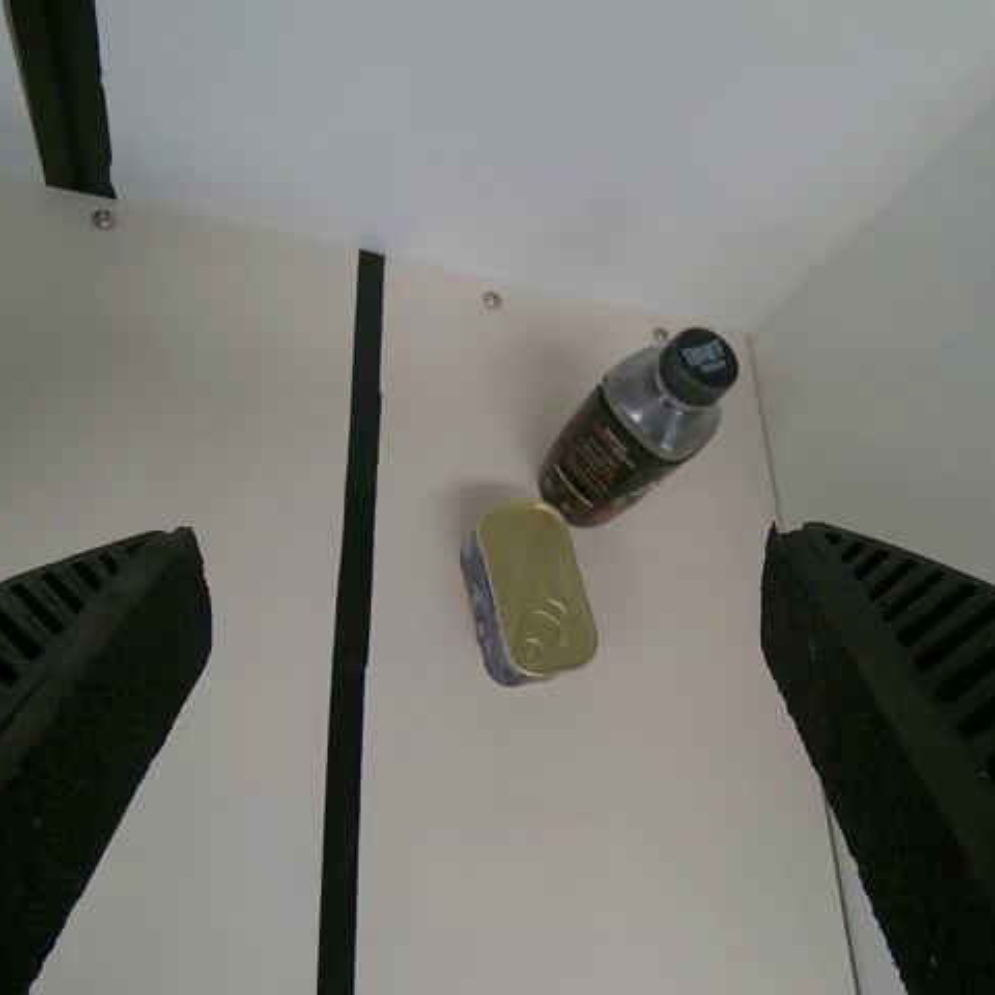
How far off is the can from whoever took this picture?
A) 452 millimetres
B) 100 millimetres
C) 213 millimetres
A
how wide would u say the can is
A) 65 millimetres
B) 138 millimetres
A
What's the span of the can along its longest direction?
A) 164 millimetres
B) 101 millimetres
B
